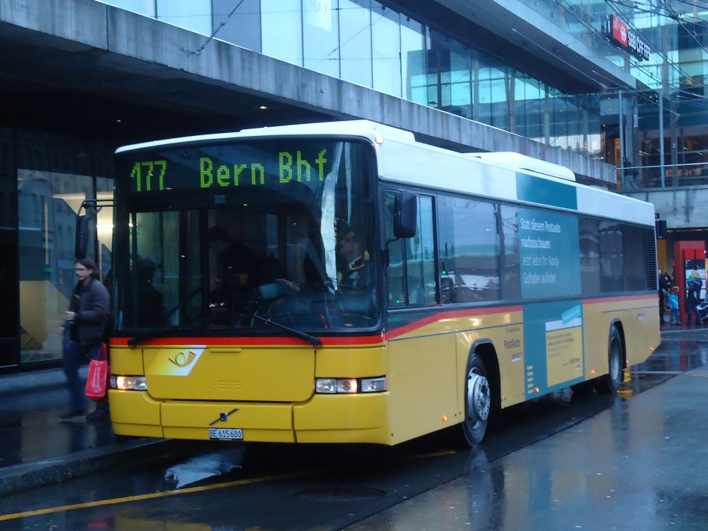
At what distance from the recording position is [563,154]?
105 feet

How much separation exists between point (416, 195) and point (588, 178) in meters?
29.1

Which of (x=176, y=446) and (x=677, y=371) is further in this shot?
(x=677, y=371)

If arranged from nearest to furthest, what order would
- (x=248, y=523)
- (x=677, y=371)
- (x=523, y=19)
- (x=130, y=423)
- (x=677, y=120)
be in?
(x=248, y=523) → (x=130, y=423) → (x=677, y=371) → (x=523, y=19) → (x=677, y=120)

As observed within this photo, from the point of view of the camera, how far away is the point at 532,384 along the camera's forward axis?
11526 mm

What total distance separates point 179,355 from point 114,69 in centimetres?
629

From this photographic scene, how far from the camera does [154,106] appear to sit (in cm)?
1646

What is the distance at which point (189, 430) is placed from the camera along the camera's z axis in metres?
8.39

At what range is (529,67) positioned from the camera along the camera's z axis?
32.1m

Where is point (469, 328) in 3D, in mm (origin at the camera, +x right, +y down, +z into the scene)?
(1119, 616, 9862)

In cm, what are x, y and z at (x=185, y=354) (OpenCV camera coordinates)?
(-140, 74, 841)

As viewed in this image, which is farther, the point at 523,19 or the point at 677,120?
the point at 677,120

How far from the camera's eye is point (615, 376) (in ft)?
49.1

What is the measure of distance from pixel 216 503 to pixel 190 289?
1796 mm

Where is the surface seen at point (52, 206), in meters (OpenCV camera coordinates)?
(-5.00, -0.98, 16.81)

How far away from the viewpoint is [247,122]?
18.5 m

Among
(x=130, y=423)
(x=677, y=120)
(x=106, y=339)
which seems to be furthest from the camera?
(x=677, y=120)

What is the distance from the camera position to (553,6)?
2986 centimetres

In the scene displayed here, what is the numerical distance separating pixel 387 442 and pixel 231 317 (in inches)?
63.6

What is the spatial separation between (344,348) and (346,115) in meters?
10.8

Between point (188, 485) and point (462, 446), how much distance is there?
289 centimetres

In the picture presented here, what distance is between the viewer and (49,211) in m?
16.7
